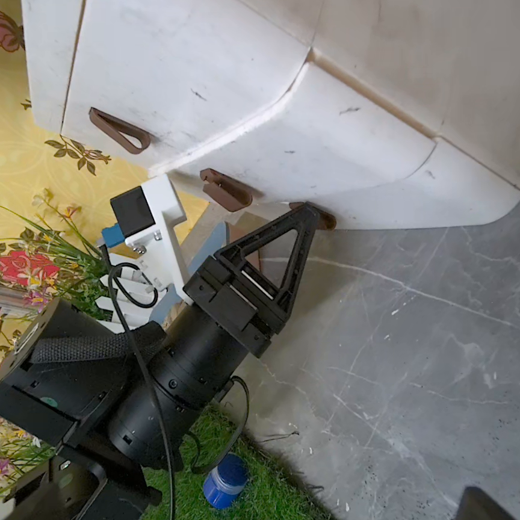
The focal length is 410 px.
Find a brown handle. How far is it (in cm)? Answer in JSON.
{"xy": [117, 129], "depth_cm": 24.5}
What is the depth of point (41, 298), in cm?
82.9
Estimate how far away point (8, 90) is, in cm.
53.8
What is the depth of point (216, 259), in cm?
29.1
